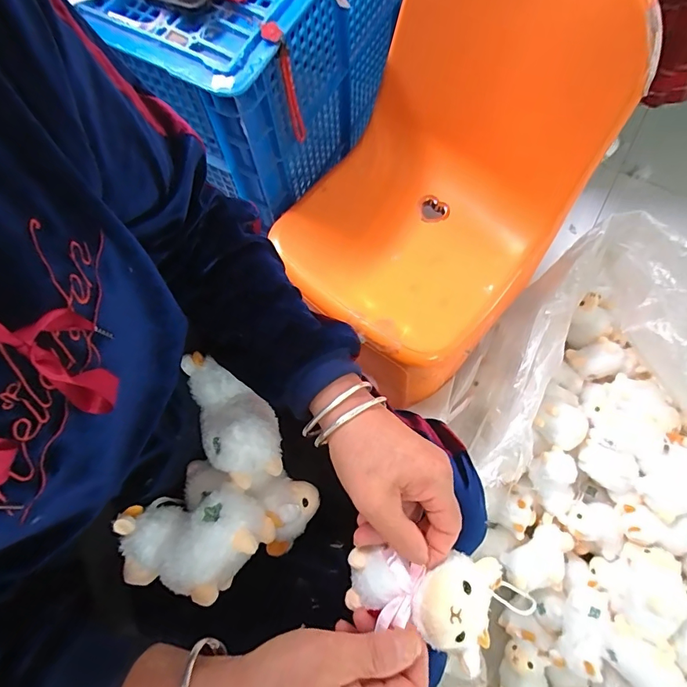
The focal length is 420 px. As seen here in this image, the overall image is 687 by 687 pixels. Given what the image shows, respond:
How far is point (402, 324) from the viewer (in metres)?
0.571

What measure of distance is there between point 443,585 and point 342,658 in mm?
78

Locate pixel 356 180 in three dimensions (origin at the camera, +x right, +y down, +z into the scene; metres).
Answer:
(0.020, -0.249, 0.646)

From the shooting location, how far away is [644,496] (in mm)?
630

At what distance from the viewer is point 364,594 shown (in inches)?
12.26

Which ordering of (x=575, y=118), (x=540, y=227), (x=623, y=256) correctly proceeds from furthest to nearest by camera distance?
1. (x=623, y=256)
2. (x=540, y=227)
3. (x=575, y=118)

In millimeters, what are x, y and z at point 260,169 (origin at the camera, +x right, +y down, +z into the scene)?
(-110, -232, 564)

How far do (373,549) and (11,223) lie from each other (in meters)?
0.305

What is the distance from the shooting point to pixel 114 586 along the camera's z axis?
346 millimetres

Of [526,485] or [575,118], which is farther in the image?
[526,485]

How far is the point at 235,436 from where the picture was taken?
0.344m

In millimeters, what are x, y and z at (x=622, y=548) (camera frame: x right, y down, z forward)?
(428, 314, 649)

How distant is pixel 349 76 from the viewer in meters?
0.648

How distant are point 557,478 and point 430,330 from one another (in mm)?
330

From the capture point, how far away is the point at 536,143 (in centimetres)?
54.1

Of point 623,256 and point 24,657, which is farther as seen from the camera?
point 623,256

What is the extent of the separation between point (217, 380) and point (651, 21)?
50.8 cm

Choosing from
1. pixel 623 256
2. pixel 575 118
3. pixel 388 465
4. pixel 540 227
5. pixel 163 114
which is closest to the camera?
pixel 388 465

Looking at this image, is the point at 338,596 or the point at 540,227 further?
the point at 540,227

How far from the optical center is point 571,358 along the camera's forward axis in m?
0.788

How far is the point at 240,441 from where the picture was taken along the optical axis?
0.345m

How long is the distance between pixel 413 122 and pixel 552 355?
15.87 inches

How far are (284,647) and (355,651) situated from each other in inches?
1.73
